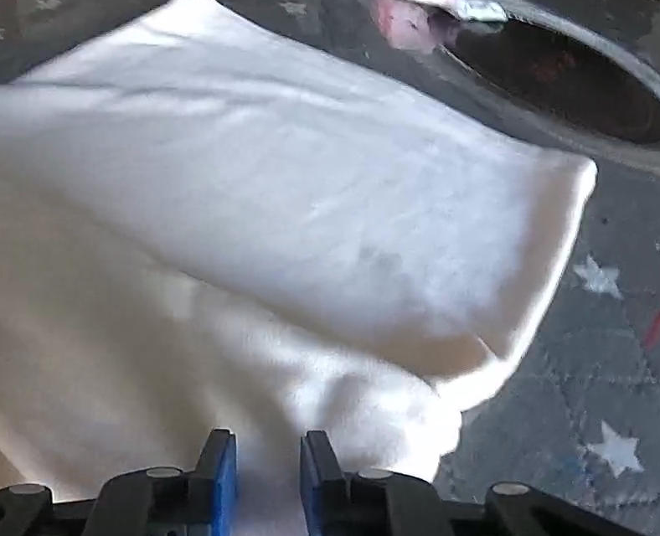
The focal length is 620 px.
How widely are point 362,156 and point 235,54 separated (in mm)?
117

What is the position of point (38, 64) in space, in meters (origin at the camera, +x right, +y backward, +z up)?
(-0.170, -0.324, 0.124)

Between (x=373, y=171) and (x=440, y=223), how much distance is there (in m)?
0.043

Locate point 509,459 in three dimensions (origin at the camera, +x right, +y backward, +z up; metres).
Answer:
(0.062, -0.198, -0.064)

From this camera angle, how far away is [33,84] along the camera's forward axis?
0.289 meters

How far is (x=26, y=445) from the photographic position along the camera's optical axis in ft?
0.498

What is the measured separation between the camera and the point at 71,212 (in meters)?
0.215

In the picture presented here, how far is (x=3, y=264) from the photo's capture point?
192 mm

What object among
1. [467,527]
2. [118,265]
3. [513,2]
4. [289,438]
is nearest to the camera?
[467,527]

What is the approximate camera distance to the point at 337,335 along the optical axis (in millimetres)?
217

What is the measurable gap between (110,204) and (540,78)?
0.354 m

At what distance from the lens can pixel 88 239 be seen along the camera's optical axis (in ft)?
0.672

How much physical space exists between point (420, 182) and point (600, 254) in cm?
10.0

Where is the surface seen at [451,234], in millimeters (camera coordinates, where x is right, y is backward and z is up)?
(54, -273, 15)

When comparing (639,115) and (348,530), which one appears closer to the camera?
(348,530)

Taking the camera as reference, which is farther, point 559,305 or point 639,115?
point 639,115

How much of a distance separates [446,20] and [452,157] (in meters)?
0.240

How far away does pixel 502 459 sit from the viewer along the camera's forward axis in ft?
0.647

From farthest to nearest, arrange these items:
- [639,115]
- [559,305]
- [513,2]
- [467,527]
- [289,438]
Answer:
[513,2] > [639,115] > [559,305] > [289,438] > [467,527]

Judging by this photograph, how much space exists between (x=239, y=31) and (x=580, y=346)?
282 millimetres

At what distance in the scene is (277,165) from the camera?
282mm

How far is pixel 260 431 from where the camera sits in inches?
5.99

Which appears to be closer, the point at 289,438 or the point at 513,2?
the point at 289,438
